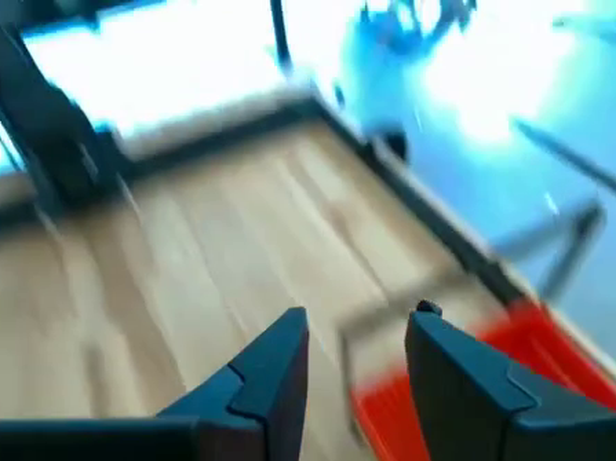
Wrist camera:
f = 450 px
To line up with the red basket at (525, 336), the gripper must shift right.
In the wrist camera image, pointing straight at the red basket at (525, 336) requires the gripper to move down.
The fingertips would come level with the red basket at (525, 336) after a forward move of 22.8 cm.
